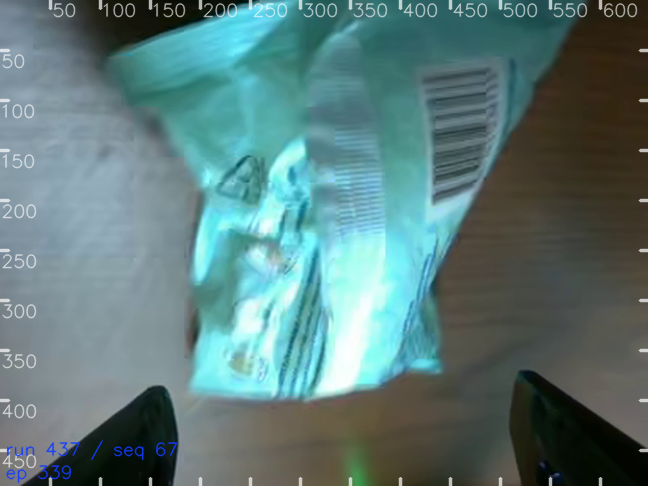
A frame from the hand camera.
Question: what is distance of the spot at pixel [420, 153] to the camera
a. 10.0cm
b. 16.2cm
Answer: a

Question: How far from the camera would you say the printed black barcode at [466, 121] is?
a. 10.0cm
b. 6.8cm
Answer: a

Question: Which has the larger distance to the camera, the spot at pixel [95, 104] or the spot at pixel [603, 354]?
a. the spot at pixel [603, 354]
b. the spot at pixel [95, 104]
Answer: a

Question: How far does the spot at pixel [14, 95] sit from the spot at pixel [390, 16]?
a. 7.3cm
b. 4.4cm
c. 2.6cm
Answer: a

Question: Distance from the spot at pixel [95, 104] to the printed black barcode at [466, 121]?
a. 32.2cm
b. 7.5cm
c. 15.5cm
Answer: b

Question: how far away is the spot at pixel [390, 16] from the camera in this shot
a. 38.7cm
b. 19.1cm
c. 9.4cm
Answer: c

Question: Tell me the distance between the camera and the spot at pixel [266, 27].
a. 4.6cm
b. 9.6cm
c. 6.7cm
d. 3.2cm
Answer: b

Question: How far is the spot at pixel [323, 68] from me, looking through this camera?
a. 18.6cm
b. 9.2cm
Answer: b

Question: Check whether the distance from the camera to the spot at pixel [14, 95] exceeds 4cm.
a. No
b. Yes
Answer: b

